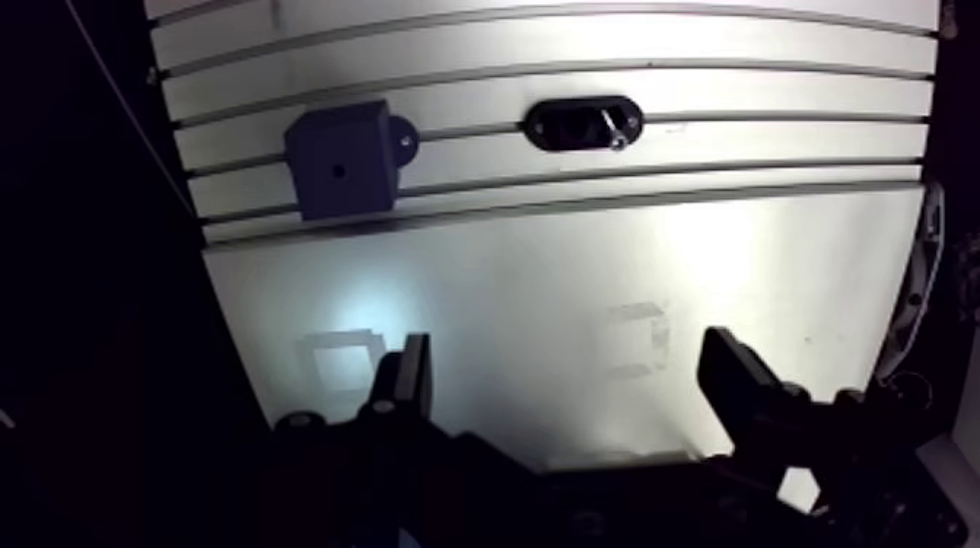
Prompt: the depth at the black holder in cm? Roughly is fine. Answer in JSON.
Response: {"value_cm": 46}

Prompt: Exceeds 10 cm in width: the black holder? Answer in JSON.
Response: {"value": false}

